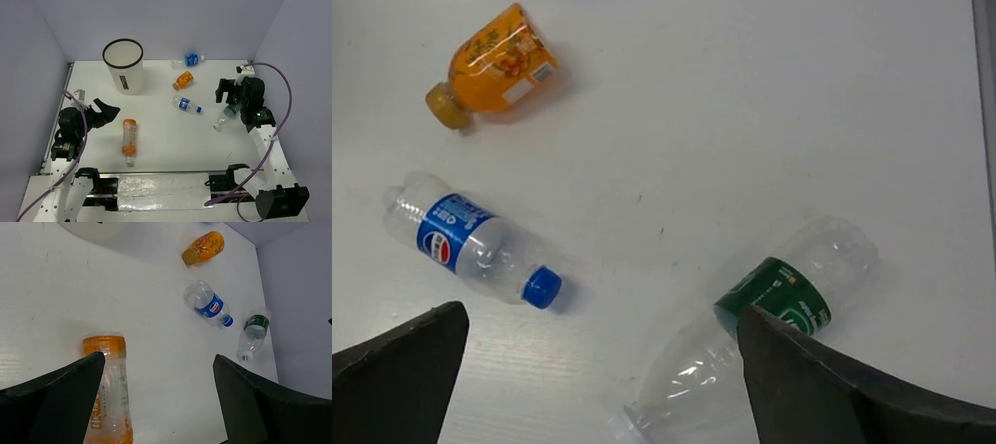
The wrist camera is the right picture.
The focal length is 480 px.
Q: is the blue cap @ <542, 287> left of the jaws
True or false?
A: True.
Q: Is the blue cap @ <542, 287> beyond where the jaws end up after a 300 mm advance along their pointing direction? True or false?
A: False.
